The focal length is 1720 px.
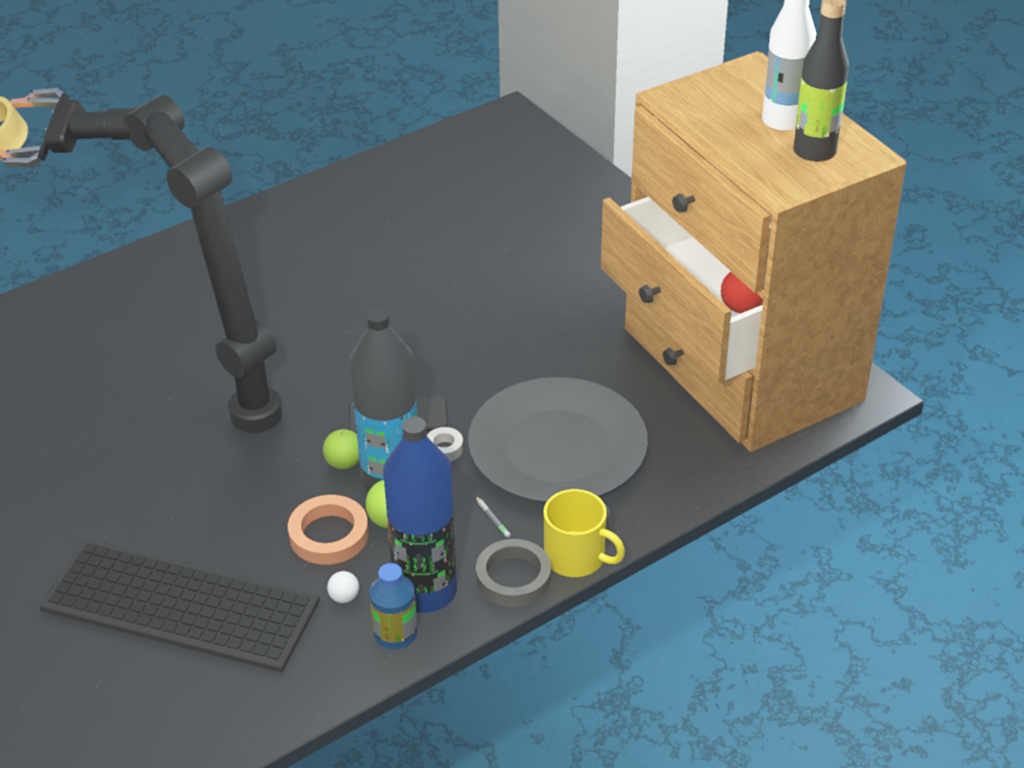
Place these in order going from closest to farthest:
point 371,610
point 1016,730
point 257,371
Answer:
point 371,610 < point 257,371 < point 1016,730

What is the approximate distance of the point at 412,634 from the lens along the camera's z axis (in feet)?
7.503

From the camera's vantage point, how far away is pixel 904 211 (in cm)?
425.4

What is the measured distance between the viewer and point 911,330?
154.29 inches

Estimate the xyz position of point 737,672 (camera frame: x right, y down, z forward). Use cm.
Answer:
(42.0, 53.8, 320.1)

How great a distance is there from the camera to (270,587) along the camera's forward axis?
2349 millimetres

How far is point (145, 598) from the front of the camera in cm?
233.7

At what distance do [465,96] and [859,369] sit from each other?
2.310m

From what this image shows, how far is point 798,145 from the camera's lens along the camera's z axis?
2348 mm

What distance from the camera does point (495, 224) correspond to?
2.981m

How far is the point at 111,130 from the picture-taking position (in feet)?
8.430

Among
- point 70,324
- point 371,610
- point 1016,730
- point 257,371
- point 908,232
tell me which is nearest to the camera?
point 371,610

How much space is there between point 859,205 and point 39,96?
1.269m

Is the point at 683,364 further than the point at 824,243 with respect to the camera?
Yes

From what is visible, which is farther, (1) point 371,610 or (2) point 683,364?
(2) point 683,364

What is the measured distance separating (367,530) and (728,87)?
82.3 cm

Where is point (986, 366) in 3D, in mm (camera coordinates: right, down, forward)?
(1057, -39, 3825)

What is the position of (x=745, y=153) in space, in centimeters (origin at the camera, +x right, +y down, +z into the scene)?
(32.1, -31.7, 236.4)

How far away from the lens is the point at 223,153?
14.681ft

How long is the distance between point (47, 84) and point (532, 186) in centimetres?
217.7

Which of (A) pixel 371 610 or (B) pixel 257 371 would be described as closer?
(A) pixel 371 610

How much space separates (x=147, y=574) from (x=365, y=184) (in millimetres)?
968

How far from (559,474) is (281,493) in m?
0.407
